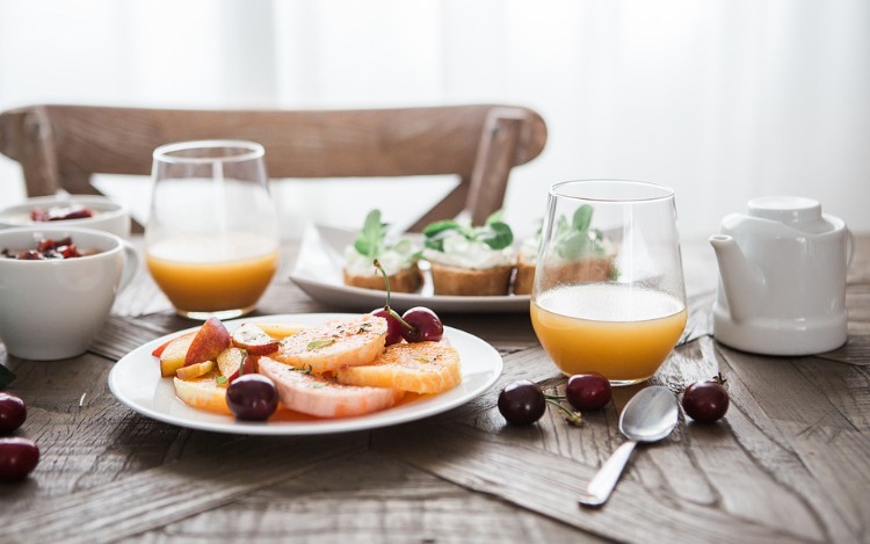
How much is the width of the white teapot seen at (782, 277), in inches? No need to be exact. Digits only. -> 4
Camera-to-white teapot seen at (782, 277) range, in inches? No need to be exact. Digits only. -> 36
What's the glass of orange juice seen at (609, 280)'s width, in inches? No need to be exact. Digits only. -> 3
Camera-to-orange slice seen at (410, 369) range, in inches? No need to be exact. Digits only. -> 31
For this image, determine the depth of the fruit plate seen at (172, 411). Use inches. No need to be exact. Digits only. -> 30
